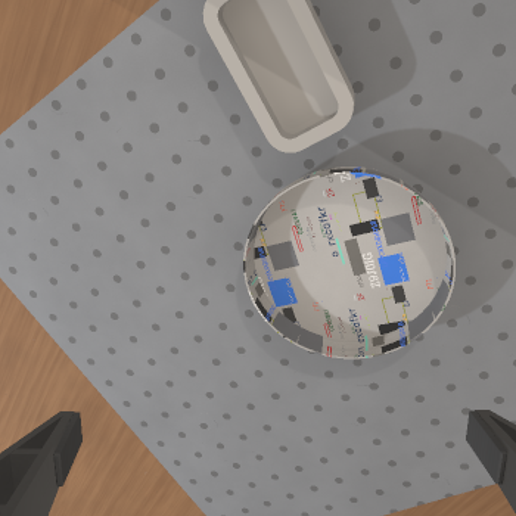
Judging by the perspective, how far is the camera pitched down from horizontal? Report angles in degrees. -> 62
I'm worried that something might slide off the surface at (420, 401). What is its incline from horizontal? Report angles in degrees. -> 0
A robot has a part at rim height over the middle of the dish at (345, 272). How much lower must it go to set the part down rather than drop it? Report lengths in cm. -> 1.9
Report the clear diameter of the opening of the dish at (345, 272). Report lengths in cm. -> 13.1
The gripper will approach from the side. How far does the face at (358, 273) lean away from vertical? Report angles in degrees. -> 90
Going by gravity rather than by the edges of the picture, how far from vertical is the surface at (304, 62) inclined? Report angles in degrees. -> 90
